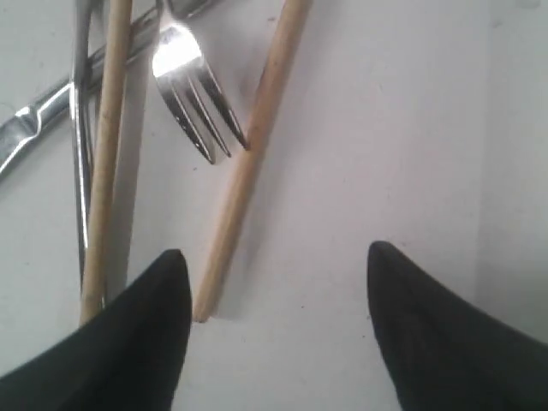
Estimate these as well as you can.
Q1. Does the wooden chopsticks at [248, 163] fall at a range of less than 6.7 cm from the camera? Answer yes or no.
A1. no

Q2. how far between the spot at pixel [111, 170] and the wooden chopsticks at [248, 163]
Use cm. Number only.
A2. 5.1

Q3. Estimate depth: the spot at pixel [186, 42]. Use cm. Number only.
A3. 16.1

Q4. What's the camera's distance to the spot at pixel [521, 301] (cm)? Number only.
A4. 16.9

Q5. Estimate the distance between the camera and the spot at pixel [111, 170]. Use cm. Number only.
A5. 15.8

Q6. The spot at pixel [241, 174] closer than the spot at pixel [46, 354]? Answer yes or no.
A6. no

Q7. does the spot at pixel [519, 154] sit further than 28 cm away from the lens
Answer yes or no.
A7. no

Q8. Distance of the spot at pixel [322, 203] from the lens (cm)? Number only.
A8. 16.9

